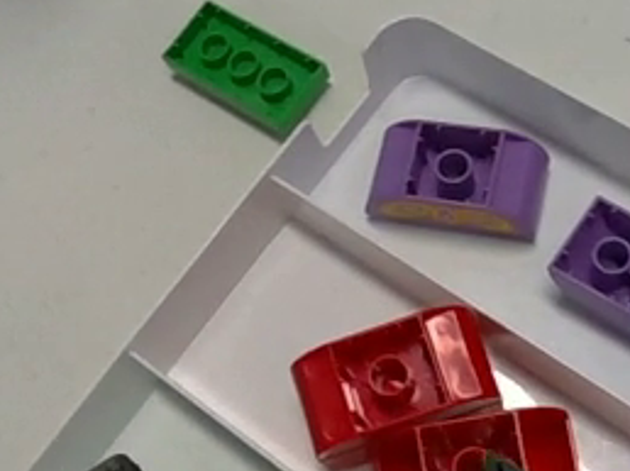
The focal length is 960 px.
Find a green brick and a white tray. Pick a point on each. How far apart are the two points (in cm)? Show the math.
Green brick: at (220, 54), depth: about 38.9 cm
White tray: at (296, 274), depth: about 36.2 cm
Offset across the image: about 9.8 cm
Depth offset = 38.9 - 36.2 = 2.7 cm
Distance = sqrt(offset across the image^2 + depth offset^2) = sqrt(9.8^2 + 2.7^2) = 10.2 cm
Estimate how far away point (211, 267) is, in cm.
34.5
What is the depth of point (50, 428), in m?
0.369
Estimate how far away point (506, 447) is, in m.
0.291
